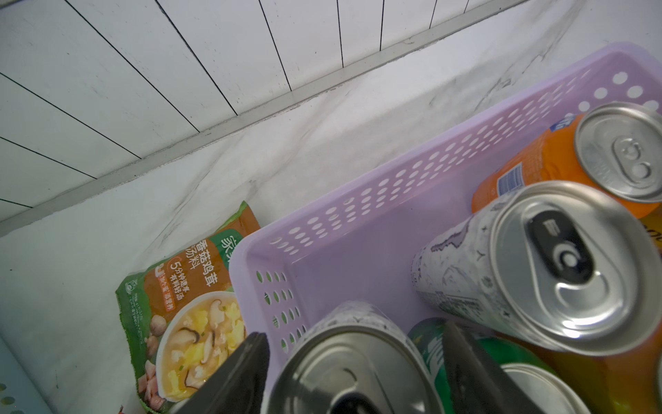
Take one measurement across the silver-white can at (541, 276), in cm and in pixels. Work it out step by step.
Real size: about 5.8 cm
Endpoints: (520, 338), (574, 182)
Size in pixels = sqrt((574 - 520)^2 + (338 - 182)^2) = 165 px
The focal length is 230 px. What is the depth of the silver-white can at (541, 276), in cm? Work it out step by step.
Depth = focal length * real size / size in pixels = 230 * 5.8 / 165 = 8.1 cm
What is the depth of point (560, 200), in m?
0.088
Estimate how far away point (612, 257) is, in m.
0.081
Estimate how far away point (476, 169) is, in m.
0.231
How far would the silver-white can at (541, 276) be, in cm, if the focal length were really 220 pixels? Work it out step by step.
Depth = focal length * real size / size in pixels = 220 * 5.8 / 165 = 7.7 cm
